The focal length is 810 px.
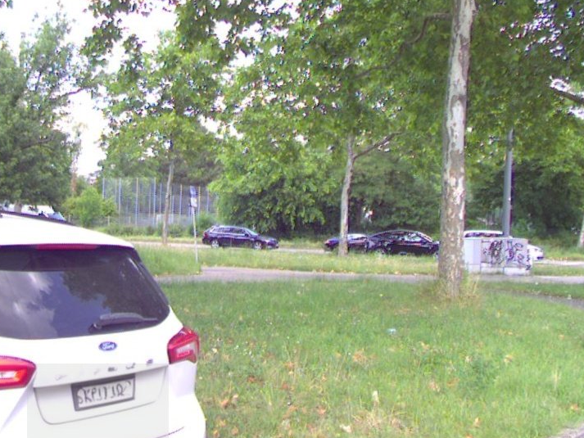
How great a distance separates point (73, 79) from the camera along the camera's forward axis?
1031 inches

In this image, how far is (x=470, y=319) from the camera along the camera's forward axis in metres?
11.4

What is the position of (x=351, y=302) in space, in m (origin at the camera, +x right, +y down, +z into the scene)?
(0.89, 1.28, 13.40)

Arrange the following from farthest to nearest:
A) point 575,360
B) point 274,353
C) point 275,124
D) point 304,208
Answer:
point 304,208 → point 275,124 → point 575,360 → point 274,353

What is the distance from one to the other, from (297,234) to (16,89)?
4269 cm

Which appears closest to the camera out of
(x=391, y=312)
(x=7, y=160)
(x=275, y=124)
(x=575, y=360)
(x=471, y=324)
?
(x=575, y=360)

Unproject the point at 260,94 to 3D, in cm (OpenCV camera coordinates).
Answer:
(-150, -534, 3683)

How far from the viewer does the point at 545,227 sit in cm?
7053

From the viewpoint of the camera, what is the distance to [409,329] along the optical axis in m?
9.74

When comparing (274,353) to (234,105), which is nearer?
(274,353)

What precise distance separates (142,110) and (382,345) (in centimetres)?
3713

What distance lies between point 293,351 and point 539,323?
4464 millimetres

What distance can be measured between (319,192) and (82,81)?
40289 mm

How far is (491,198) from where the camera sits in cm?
7498

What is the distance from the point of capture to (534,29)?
22964mm

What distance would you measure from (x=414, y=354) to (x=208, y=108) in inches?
1362

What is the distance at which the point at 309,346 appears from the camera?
28.2 ft

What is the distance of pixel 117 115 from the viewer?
44.2 m

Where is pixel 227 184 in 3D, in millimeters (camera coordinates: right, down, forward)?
(-5249, -2683, 65365)

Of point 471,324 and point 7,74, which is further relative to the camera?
point 7,74

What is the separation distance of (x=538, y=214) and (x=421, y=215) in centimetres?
1161

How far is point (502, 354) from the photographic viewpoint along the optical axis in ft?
28.2

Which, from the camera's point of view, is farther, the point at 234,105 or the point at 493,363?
the point at 234,105
